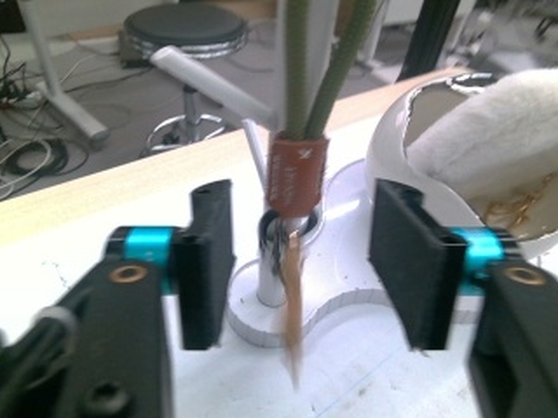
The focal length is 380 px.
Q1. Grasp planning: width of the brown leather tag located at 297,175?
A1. Roughly 0.9 inches.

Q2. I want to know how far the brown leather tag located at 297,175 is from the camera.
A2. Roughly 5.9 inches.

